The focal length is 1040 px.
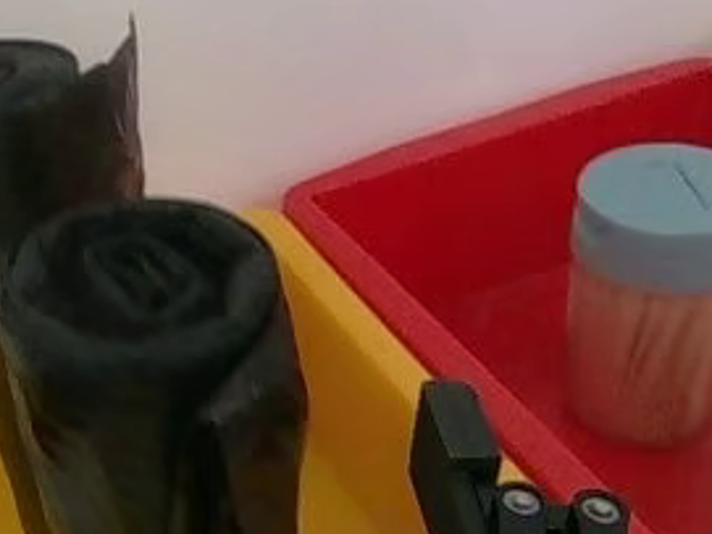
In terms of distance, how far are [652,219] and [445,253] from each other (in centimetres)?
10.8

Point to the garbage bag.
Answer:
(156,395)

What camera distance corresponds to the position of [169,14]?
322 mm

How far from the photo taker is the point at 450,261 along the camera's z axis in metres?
0.410

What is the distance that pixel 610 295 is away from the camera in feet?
1.060

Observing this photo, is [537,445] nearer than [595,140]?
Yes

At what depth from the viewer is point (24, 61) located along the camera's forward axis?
22.8 cm

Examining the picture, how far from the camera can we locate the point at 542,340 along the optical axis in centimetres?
40.0

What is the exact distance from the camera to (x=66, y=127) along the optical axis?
8.47 inches

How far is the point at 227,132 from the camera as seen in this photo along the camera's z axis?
0.352 meters

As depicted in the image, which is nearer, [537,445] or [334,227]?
[537,445]

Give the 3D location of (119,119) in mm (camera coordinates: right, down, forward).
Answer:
(-53, -33, 230)

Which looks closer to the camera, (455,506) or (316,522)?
(455,506)

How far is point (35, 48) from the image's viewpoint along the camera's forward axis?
9.31 inches

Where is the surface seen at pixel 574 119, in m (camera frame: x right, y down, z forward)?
(0.080, -0.055, 0.416)

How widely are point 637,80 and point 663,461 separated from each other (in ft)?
0.540

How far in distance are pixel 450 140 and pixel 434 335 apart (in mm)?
120

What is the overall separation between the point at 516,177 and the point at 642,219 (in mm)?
105
